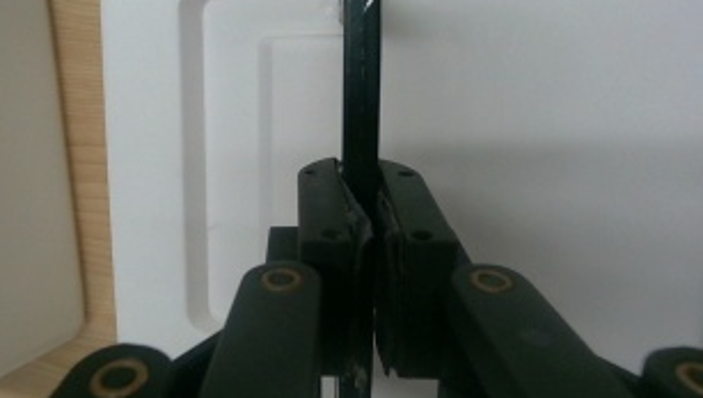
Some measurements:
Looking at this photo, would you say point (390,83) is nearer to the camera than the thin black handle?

no

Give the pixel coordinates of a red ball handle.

I can't tell, because I don't see any red ball handle.

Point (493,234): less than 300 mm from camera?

yes

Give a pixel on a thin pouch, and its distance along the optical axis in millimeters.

I can't see the thin pouch here.

